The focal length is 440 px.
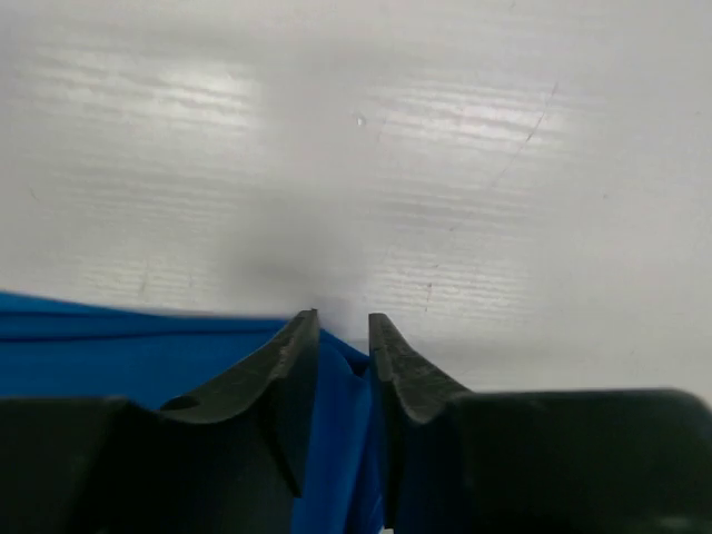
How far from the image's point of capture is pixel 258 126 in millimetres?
157

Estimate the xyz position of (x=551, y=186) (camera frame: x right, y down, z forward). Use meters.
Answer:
(0.079, -0.036, 0.179)

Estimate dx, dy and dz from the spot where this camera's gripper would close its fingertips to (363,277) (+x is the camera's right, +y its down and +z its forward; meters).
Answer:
(0.008, -0.014, 0.033)

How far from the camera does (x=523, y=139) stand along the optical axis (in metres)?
0.17

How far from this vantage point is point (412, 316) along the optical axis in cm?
19.2

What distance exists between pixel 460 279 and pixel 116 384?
0.15 meters

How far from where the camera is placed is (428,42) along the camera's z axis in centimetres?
15.4

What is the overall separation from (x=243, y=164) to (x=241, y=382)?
0.327ft

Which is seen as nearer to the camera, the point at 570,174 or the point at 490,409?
the point at 490,409

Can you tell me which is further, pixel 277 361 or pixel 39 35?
pixel 39 35

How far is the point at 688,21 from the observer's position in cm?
16.2

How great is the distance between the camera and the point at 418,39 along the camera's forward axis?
6.05 inches

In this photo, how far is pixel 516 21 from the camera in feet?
0.51

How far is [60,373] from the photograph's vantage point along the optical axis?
0.18 metres

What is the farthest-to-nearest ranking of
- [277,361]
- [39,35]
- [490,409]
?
[39,35]
[277,361]
[490,409]

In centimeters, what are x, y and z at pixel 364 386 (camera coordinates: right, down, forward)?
(0.2, 5.1, 19.6)

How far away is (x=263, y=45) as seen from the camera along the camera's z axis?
0.487ft

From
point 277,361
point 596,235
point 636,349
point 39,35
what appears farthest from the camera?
point 636,349

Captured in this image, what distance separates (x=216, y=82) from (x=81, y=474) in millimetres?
147

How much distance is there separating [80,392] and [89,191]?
0.286ft

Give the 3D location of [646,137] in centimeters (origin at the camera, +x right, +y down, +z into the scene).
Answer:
(11.8, -5.6, 17.7)

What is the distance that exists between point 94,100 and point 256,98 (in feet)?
0.18

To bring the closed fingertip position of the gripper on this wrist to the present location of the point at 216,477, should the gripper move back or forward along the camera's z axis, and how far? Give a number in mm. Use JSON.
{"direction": "back", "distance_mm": 94}

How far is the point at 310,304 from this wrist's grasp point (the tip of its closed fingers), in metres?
0.04

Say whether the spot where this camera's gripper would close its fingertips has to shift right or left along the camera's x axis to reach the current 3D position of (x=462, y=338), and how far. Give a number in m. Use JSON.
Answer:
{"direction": "right", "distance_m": 0.053}

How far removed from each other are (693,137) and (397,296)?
5.50 inches

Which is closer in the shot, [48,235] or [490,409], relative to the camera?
[490,409]
